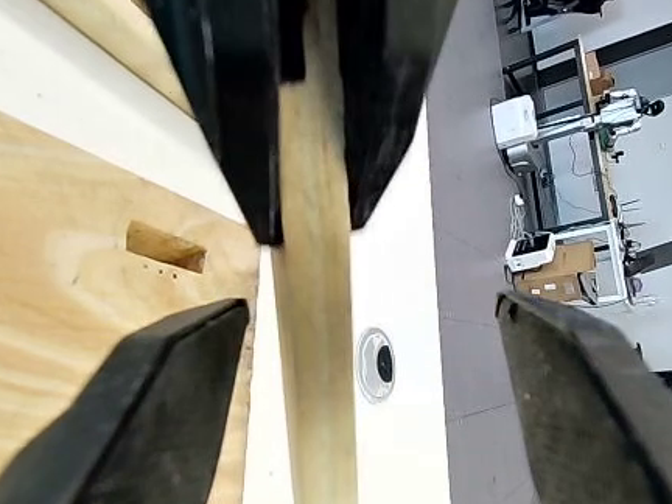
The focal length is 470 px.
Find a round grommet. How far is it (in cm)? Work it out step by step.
Position in the image: (374, 350)
Endpoints: (374, 329), (374, 403)
Apparent span = 403 - 329 = 74 px
True span ≈ 5.5 cm
Distance from the camera = focal length · true span / apparent span = 470 · 5.5 / 74 = 34.9 cm
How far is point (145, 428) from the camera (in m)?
0.059
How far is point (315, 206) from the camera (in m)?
0.072
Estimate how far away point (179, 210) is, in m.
0.195
